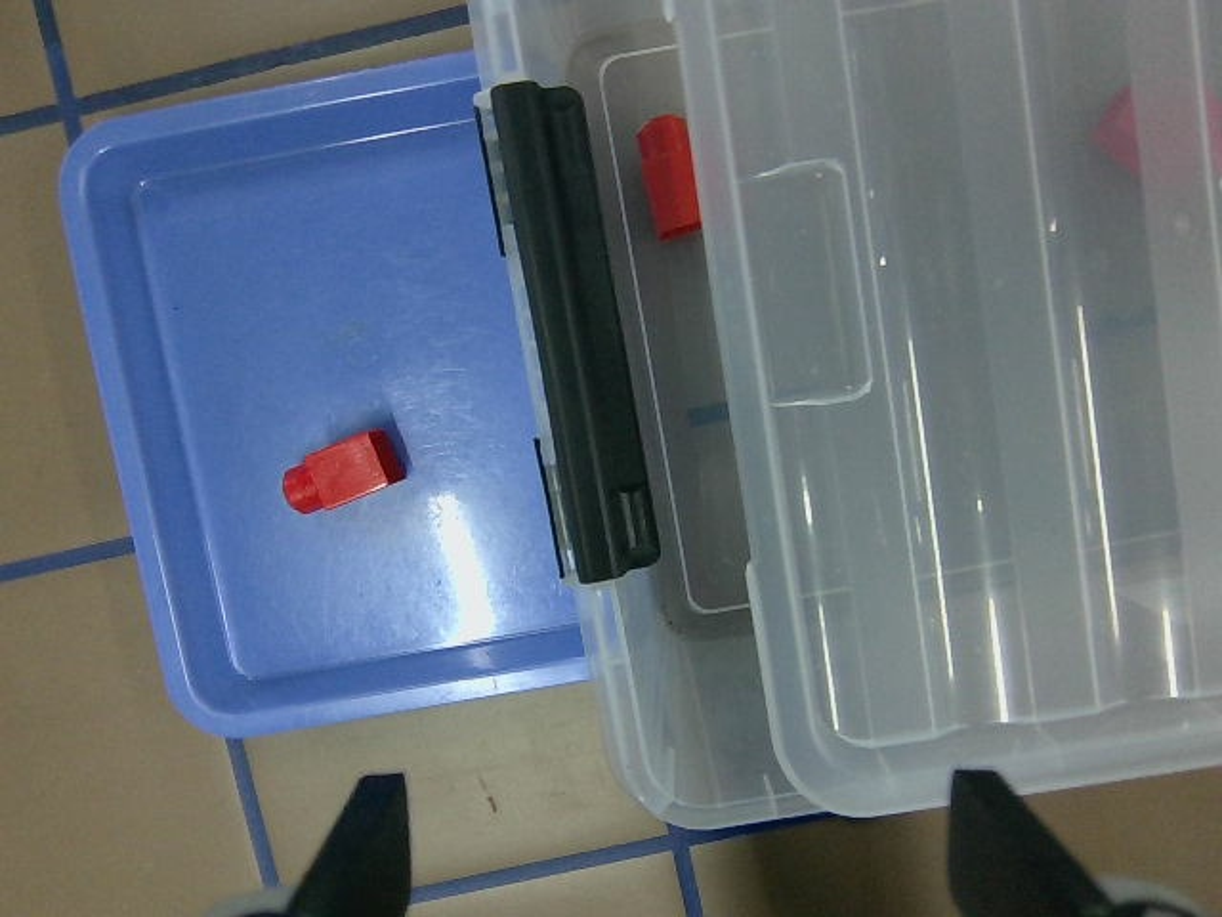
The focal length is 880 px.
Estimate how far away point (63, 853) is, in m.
0.518
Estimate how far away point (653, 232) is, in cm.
48.1
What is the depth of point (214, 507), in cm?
49.9
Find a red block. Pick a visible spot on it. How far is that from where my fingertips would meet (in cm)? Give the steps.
Where the fingertips would meet: pixel (684, 779), depth: about 16.0 cm
Red block: pixel (358, 467), depth: about 47.0 cm
Ahead = object depth - fingertip depth = 47.0 - 16.0 = 31.0 cm
Right of the fingertips: about -15.1 cm
Down from the fingertips: about -5.3 cm
Distance = sqrt(ahead^2 + right^2 + down^2) = sqrt(31.0^2 + (-15.1)^2 + (-5.3)^2) = 34.9 cm
